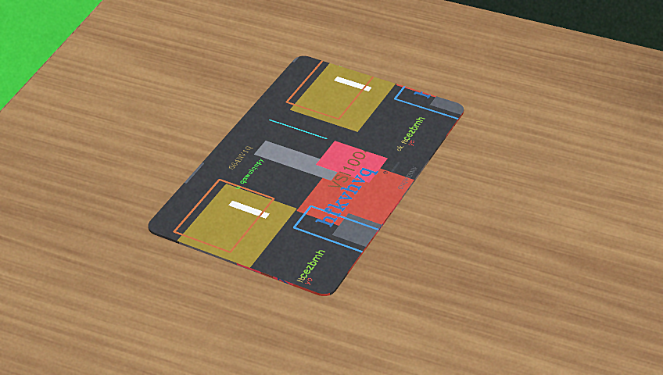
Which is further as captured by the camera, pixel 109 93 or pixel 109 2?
pixel 109 2

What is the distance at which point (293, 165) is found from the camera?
1.369 ft

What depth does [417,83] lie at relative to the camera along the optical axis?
447mm

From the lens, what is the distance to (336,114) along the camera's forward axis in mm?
434

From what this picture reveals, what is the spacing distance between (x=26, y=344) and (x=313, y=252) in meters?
0.075

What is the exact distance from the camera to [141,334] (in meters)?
0.371

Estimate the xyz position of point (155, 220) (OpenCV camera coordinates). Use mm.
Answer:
(-46, 9, 400)

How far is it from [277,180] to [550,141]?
77 millimetres

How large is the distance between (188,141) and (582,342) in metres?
0.125

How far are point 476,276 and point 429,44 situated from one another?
0.099m

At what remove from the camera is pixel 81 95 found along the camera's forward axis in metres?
0.441

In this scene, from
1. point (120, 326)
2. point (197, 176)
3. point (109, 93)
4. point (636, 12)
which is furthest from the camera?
point (636, 12)

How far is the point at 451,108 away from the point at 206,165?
7.2cm

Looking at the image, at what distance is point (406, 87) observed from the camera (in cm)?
44.4

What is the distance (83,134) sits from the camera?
428mm

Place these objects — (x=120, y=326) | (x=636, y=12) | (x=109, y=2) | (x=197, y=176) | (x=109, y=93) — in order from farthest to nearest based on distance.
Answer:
(x=636, y=12) → (x=109, y=2) → (x=109, y=93) → (x=197, y=176) → (x=120, y=326)

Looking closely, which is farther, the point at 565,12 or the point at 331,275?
the point at 565,12

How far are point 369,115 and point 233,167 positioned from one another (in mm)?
44

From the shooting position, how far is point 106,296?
1.248 ft

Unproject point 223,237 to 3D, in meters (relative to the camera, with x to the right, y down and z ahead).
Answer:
(-0.028, 0.013, 0.396)

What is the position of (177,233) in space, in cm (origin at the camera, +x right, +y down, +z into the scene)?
(-4.0, 1.2, 39.7)

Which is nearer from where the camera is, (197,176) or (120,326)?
(120,326)

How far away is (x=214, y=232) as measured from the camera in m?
0.397
